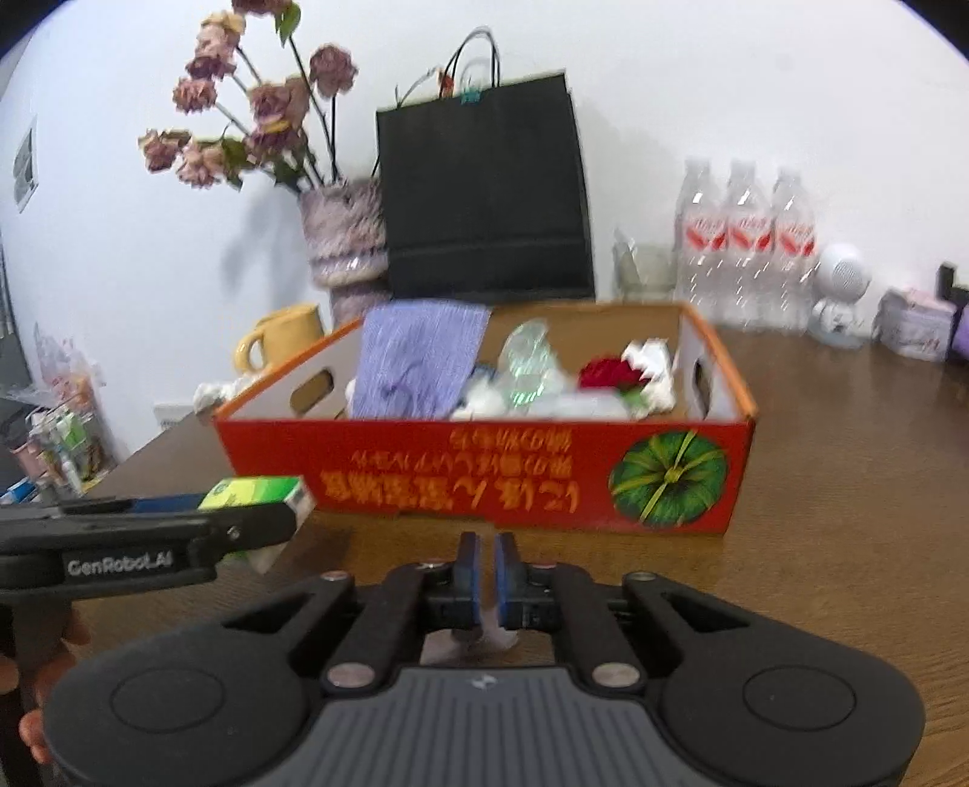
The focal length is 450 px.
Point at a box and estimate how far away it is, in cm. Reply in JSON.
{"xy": [671, 471], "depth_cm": 20.3}
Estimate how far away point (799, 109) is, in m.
0.367
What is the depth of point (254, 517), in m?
0.147
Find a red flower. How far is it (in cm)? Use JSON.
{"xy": [604, 373], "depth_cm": 29.8}
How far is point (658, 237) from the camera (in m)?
0.538
